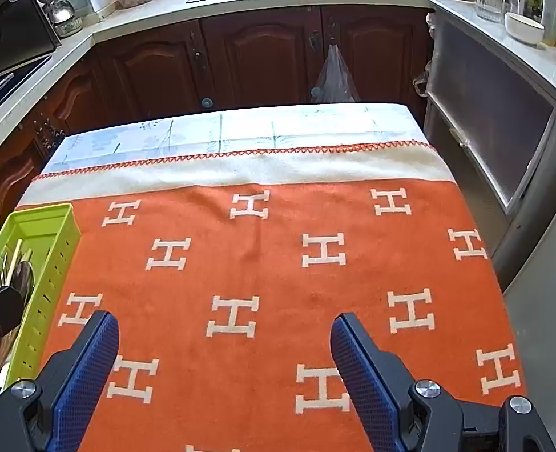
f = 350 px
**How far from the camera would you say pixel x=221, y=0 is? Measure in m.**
0.877

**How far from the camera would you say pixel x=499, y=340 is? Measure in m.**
0.285

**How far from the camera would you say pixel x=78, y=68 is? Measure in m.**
0.826

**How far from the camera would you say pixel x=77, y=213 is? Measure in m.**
0.441

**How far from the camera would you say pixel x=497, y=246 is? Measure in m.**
0.752

